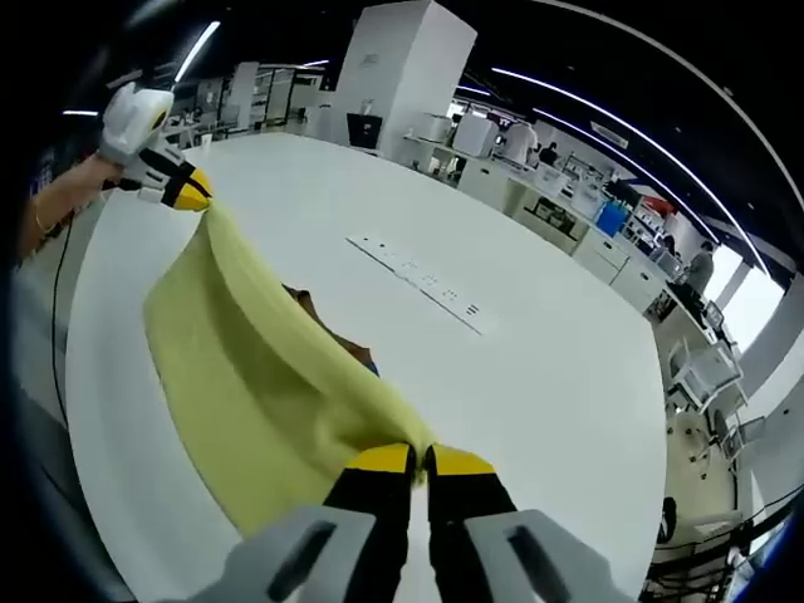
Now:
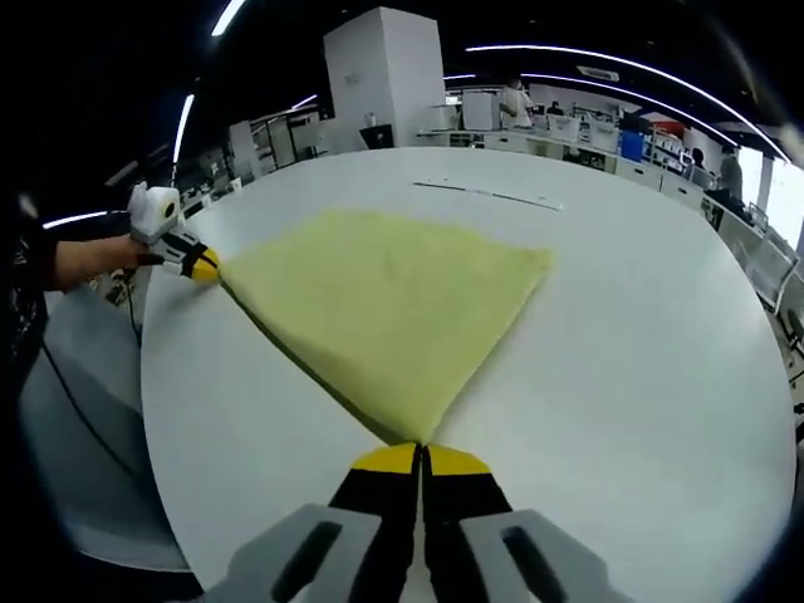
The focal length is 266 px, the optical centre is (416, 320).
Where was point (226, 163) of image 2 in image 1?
[221, 98]
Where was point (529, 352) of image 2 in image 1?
hidden
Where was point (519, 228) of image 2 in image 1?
[420, 367]
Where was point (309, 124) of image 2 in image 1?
[311, 87]
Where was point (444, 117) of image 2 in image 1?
[436, 129]
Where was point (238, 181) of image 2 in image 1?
[208, 136]
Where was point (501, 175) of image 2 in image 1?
[449, 248]
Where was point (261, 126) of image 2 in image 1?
[268, 72]
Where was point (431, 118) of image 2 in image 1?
[423, 126]
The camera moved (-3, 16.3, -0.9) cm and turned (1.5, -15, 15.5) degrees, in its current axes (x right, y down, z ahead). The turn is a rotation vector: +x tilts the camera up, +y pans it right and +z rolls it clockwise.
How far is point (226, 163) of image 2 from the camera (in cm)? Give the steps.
In image 1: (221, 98)
Lens distortion: too large to triangulate
Estimated depth ~ 386.9 cm
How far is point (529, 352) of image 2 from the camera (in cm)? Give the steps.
In image 1: hidden, so can't triangulate
Estimated depth ~ 16.1 cm
